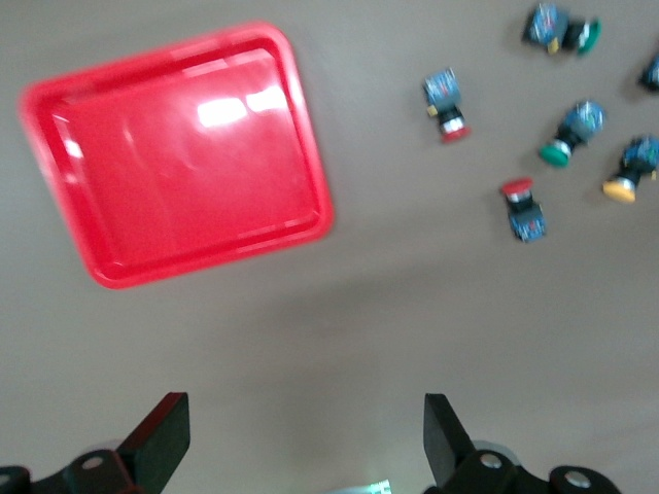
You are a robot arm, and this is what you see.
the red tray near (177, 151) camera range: 20 in
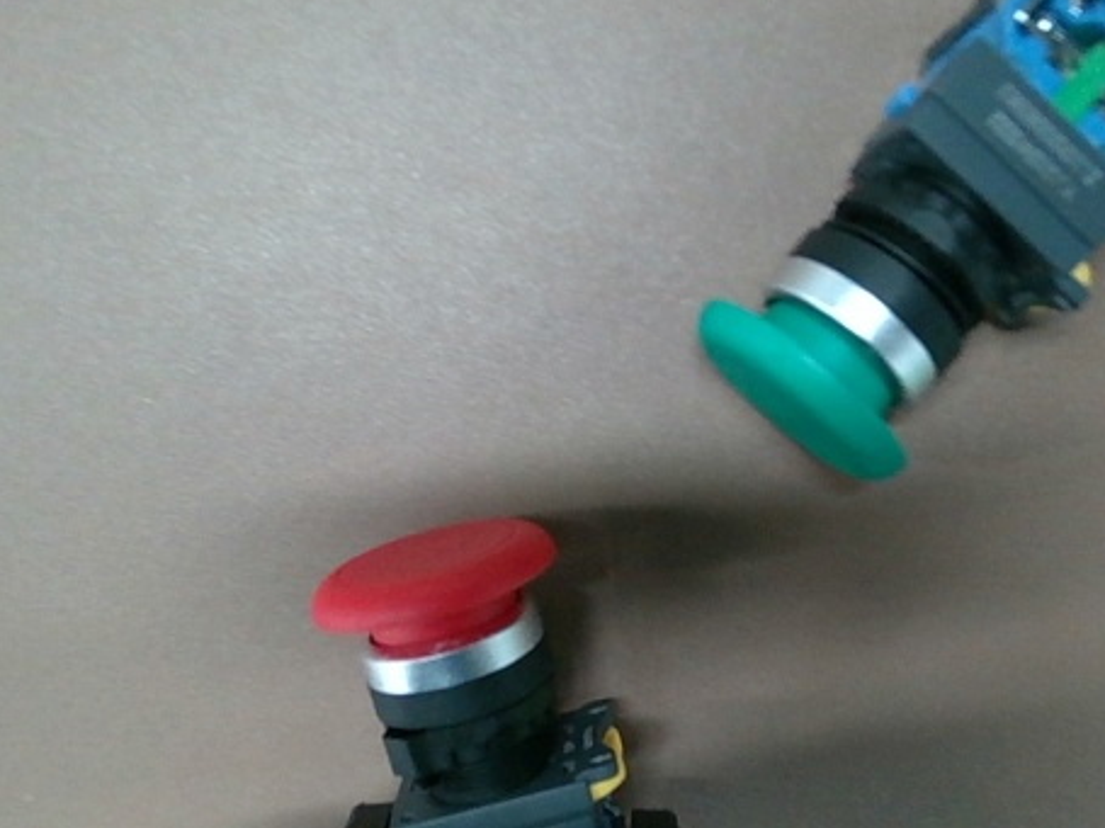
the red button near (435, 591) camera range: 5 in
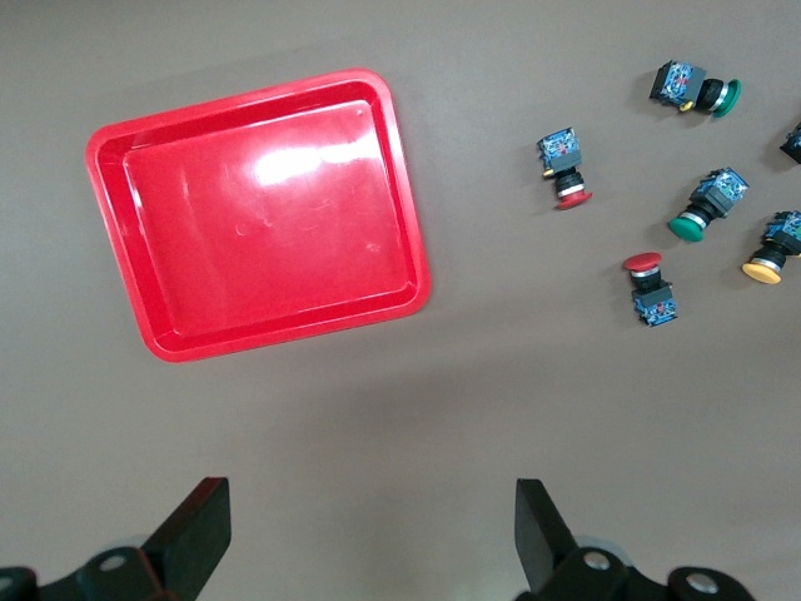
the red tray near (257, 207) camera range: 22 in
